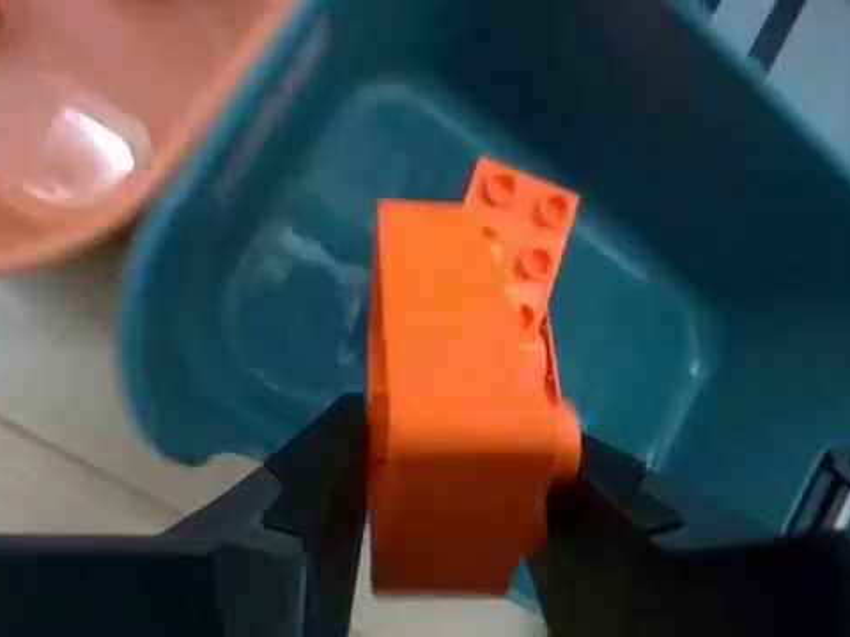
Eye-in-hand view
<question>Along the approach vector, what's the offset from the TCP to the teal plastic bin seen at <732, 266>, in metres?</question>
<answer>About 0.119 metres</answer>
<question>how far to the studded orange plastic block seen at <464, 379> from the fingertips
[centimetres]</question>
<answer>About 3.3 centimetres</answer>
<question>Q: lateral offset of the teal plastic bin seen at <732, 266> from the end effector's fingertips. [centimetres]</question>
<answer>12.3 centimetres right</answer>
